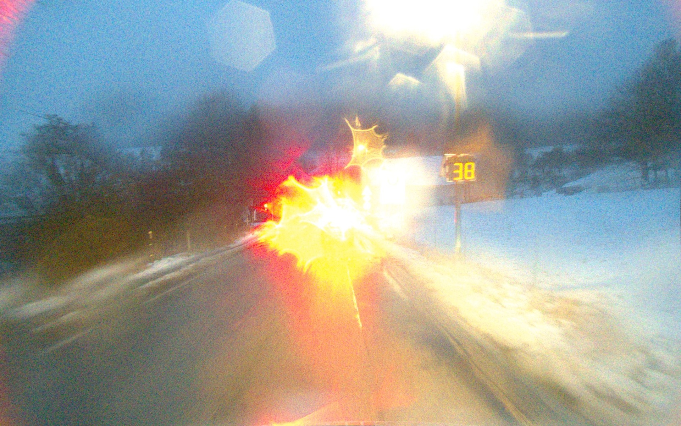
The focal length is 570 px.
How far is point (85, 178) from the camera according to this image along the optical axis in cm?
1486

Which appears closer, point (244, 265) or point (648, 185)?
point (244, 265)

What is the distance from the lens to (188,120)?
47.8 metres

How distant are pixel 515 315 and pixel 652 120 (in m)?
74.2

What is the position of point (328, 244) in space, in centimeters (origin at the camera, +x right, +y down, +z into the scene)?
(-76, 150, 2570)

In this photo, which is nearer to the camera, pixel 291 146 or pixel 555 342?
pixel 555 342

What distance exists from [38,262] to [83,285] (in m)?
1.61

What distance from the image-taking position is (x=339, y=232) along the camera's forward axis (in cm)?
2583

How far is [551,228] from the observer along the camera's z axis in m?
29.9

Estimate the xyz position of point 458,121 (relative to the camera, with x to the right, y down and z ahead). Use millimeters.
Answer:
(2430, -1822, 12417)

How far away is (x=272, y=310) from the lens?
9.03 meters

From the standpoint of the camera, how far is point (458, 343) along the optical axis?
22.6ft

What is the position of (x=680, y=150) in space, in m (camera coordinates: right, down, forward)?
(40.60, -6.79, 69.44)

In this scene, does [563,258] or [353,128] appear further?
[353,128]

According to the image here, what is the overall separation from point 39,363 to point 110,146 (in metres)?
10.2

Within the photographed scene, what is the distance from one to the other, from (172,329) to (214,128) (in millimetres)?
41461

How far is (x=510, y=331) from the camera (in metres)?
7.38

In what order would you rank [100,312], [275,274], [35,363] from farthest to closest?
[275,274] > [100,312] > [35,363]

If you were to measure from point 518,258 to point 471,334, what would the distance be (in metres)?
12.8

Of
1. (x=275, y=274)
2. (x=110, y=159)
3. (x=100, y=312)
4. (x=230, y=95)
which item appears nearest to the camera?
(x=100, y=312)

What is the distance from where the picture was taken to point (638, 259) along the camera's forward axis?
16593 mm

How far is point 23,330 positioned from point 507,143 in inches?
393

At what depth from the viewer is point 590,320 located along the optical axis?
8.22 m
